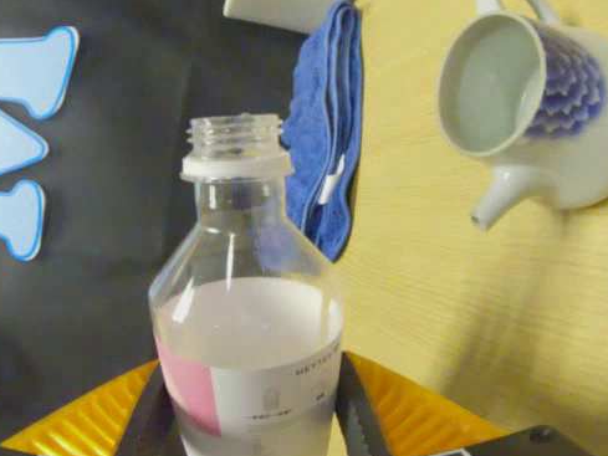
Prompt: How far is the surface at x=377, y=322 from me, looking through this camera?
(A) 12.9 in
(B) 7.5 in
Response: (A)

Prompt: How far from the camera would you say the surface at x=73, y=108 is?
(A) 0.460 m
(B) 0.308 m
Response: (A)

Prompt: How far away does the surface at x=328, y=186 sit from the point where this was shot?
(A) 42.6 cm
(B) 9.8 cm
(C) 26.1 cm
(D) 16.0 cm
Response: (A)

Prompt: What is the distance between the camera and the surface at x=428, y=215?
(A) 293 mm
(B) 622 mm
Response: (A)

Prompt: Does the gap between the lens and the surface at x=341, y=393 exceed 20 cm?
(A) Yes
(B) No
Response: (B)

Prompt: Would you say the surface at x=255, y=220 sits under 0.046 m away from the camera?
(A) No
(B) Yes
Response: (A)

